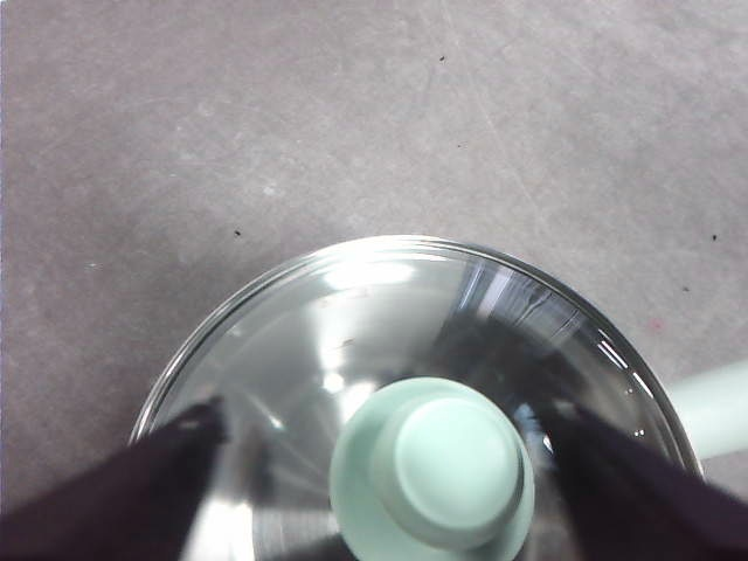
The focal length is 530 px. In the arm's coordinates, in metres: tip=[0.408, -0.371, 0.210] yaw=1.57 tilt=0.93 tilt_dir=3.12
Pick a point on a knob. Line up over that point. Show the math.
Knob: pixel (431, 473)
Spot straight below the gripper: (387, 408)
Offset right in the image ≈ 0.009 m
Offset up in the image ≈ -0.016 m
Image right, in the arm's axes = (cos(yaw), sin(yaw)) = (cos(1.57), sin(1.57)) = (0.001, 1.000)
Image up, in the arm's axes = (-sin(yaw), cos(yaw)) = (-1.000, 0.001)
Move = offset right · image right + offset up · image up = 0.009 · (0.001, 1.000) + (-0.016) · (-1.000, 0.001) = (0.016, 0.009) m
New position = tip + move = (0.408, -0.371) + (0.016, 0.009) = (0.424, -0.362) m
Length of the move = √(0.016² + 0.009²) = 0.018 m
Lined up before moving (within 0.02 m)? 0.018 < 0.02, so yes
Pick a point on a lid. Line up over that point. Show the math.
Lid: pixel (351, 316)
Spot straight below the gripper: (387, 408)
Offset right in the image ≈ -0.010 m
Offset up in the image ≈ 0.038 m
Image right, in the arm's axes = (cos(yaw), sin(yaw)) = (cos(1.57), sin(1.57)) = (0.001, 1.000)
Image up, in the arm's axes = (-sin(yaw), cos(yaw)) = (-1.000, 0.001)
Move = offset right · image right + offset up · image up = -0.010 · (0.001, 1.000) + 0.038 · (-1.000, 0.001) = (-0.038, -0.010) m
New position = tip + move = (0.408, -0.371) + (-0.038, -0.010) = (0.370, -0.381) m
Length of the move = √((-0.038)² + (-0.010)²) = 0.039 m
Lined up before moving (within 0.02 m)? 0.039 ≥ 0.02, so no
